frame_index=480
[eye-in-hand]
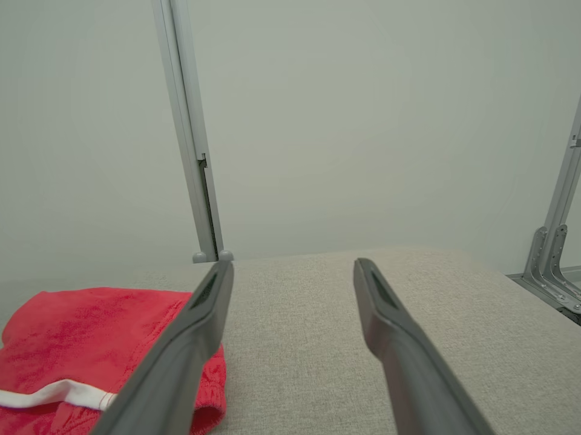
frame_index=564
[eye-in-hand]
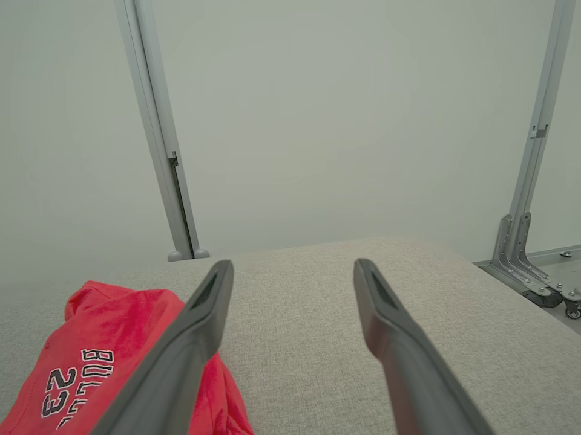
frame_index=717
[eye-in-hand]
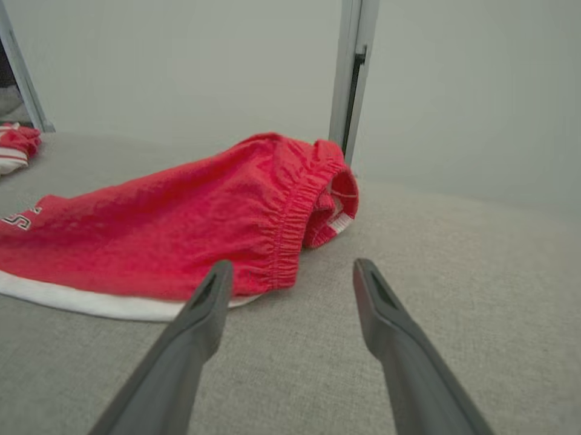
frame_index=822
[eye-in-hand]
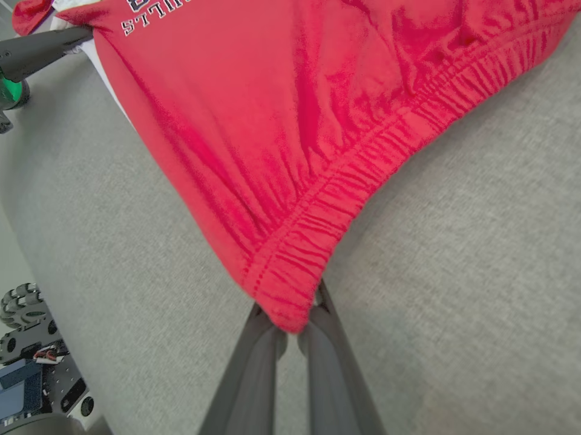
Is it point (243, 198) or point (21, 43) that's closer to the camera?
point (243, 198)
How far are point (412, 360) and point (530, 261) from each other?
~6.3 cm
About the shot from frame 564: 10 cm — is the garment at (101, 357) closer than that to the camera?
no
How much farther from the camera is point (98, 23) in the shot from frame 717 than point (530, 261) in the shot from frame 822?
66.6 cm
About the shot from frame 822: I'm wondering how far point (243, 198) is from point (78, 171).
~15.7 cm
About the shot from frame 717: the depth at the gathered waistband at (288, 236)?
~19.3 cm
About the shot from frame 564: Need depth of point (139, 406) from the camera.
~5.4 cm
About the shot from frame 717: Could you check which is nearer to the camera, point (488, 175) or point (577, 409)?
point (577, 409)
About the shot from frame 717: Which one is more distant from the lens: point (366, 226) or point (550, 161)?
point (550, 161)
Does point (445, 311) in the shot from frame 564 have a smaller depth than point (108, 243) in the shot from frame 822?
no
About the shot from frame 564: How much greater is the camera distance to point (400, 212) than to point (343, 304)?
~54.1 cm
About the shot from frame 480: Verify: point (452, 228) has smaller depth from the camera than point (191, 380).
no
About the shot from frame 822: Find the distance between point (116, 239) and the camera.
~18.4 cm
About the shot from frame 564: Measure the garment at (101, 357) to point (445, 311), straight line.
~33.7 cm
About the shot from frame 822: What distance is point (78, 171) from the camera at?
~22.5 cm
